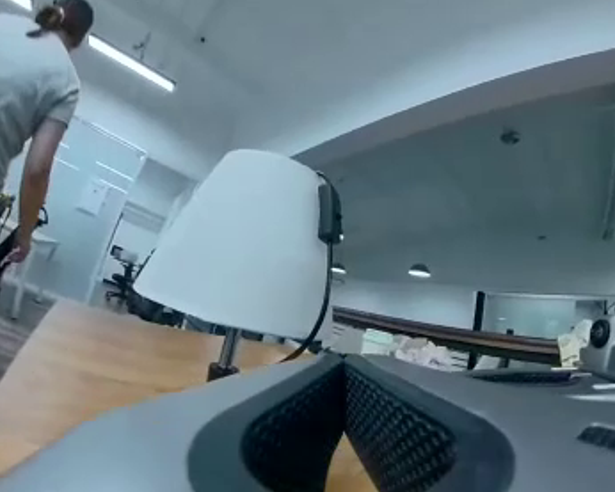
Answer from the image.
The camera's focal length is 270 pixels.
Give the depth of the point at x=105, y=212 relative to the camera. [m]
Around 3.8 m.
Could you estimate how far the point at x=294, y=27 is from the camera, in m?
Around 2.3 m.
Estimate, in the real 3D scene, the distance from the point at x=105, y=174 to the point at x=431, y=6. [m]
Around 4.8 m.
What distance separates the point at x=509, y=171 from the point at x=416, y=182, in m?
Around 1.3 m.
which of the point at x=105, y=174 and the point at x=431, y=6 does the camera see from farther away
The point at x=105, y=174.
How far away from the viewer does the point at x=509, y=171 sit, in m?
Around 2.7 m.
